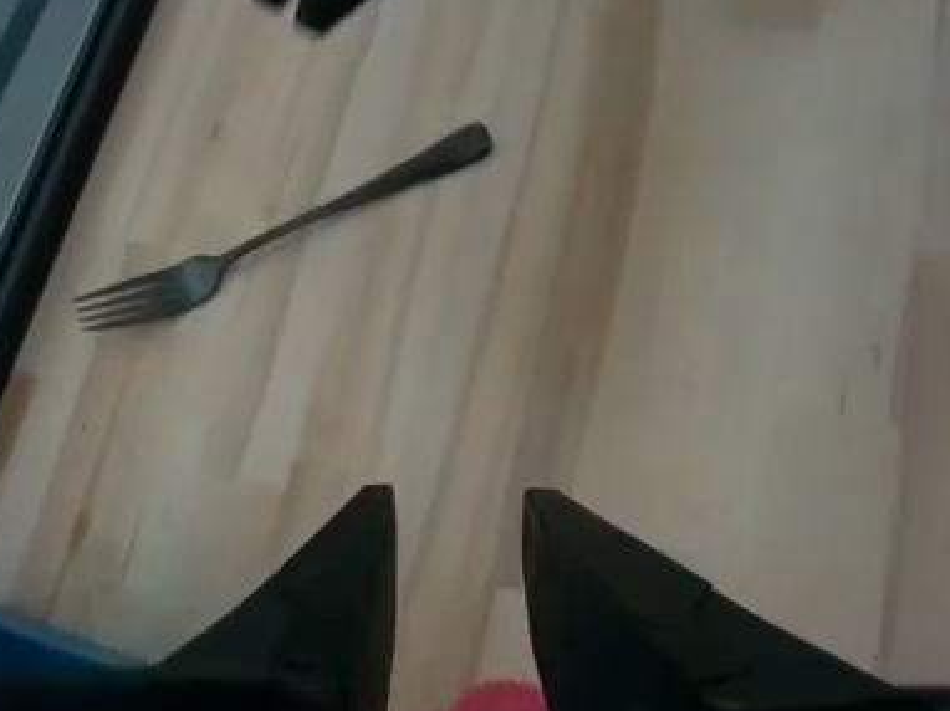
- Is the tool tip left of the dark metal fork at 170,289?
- no
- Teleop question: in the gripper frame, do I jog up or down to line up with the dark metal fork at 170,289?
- down
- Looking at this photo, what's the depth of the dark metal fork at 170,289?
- 15.0 inches
